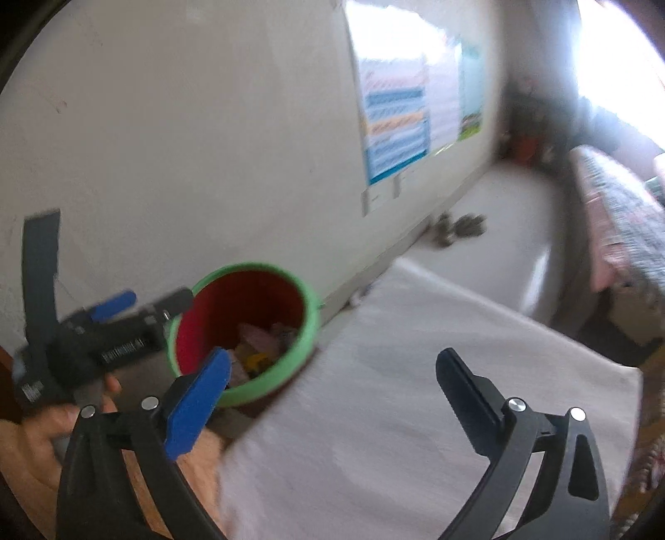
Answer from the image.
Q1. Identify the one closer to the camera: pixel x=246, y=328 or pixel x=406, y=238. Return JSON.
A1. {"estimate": "pixel x=246, y=328"}

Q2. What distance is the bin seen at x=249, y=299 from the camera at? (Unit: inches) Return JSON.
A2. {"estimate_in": 18.3}

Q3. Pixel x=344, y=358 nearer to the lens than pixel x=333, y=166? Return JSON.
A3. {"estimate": true}

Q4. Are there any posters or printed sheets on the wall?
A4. Yes, there are some.

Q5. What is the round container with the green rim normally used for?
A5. Holding rubbish

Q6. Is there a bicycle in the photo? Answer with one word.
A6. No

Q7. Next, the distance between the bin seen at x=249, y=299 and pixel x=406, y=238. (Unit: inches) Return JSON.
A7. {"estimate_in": 31.2}

